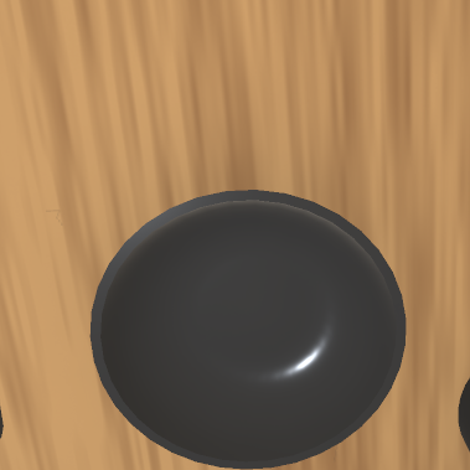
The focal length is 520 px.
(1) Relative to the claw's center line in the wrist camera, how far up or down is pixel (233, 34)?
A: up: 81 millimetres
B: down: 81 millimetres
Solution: A
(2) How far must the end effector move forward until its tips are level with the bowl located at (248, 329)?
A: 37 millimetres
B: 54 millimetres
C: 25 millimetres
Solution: B
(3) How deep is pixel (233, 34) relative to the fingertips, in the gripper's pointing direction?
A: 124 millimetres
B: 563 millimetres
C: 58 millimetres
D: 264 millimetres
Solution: C
